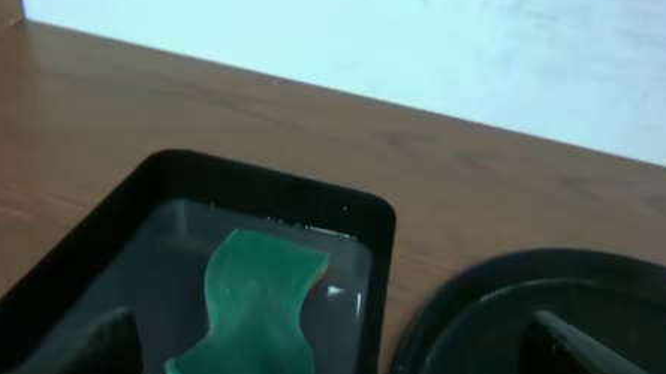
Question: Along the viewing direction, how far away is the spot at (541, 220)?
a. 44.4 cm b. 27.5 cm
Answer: a

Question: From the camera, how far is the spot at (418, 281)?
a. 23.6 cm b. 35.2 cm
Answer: b

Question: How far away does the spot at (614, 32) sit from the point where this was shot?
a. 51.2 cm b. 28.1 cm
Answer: a

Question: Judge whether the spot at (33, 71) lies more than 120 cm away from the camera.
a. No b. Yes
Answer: a

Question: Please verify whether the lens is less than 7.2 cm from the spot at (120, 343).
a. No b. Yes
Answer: a

